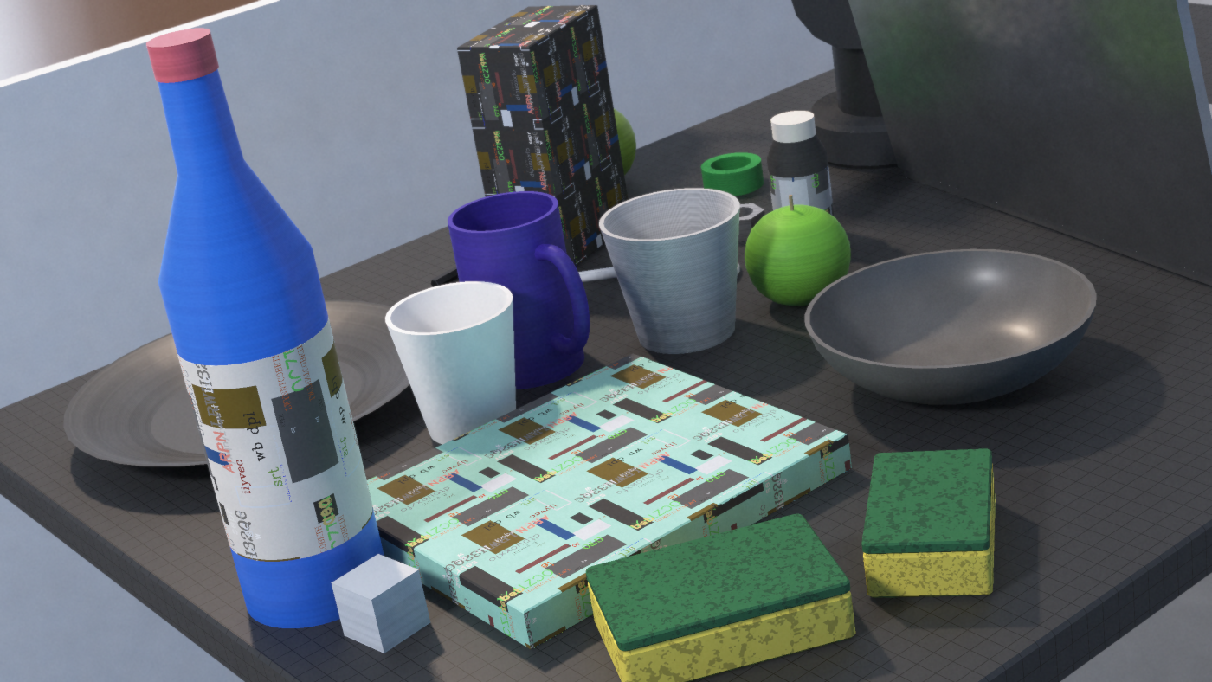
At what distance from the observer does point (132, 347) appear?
1.62 meters

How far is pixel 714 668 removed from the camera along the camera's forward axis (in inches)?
33.59

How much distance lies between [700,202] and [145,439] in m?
0.39

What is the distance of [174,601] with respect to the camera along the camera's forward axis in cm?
100.8

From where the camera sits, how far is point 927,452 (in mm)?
953

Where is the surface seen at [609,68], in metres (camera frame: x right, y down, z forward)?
(0.004, -0.275, 1.881)

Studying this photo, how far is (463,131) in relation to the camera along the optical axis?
5.862ft

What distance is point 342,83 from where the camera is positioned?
5.548 feet

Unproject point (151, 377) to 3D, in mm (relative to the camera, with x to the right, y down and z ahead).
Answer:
(-306, 25, 1251)

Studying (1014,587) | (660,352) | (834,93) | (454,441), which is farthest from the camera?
(834,93)

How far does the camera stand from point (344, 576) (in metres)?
0.93

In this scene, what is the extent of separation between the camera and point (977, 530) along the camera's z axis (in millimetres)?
876

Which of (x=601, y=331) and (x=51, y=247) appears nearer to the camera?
(x=601, y=331)

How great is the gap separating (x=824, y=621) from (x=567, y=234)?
1.758ft

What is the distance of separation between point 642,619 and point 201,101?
31.4 cm

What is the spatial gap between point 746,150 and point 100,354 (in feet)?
1.91

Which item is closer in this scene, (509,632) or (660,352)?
(509,632)
